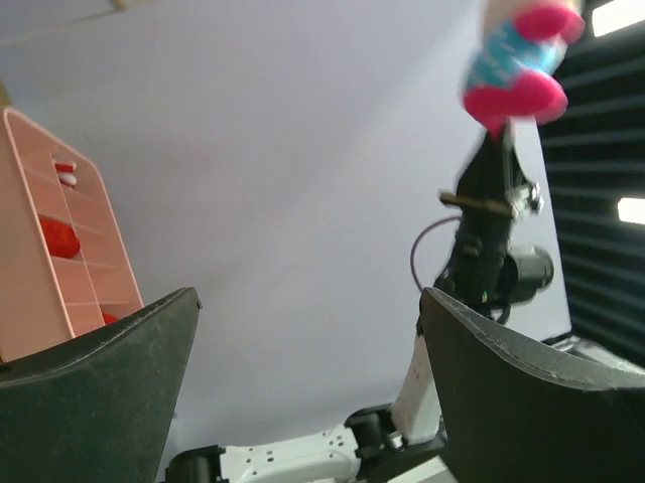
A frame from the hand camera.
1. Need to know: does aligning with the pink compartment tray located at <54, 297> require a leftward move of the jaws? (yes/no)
Yes
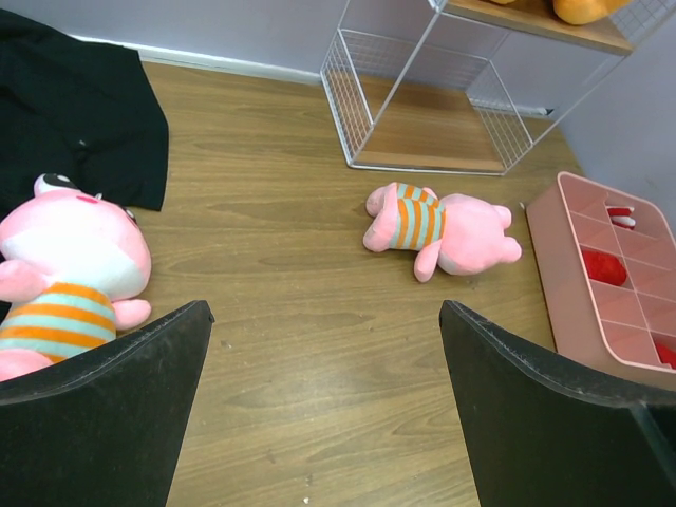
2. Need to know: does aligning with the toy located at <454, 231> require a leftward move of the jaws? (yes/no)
No
